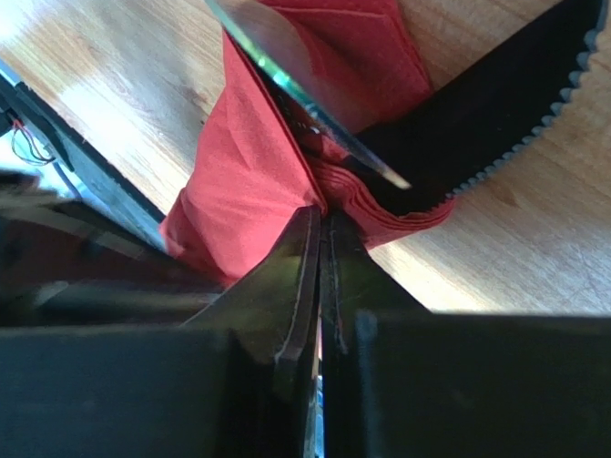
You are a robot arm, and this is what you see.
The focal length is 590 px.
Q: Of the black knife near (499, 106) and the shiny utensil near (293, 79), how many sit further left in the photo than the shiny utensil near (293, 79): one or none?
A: none
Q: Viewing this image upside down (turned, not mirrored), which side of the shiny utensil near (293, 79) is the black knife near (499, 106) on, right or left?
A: left
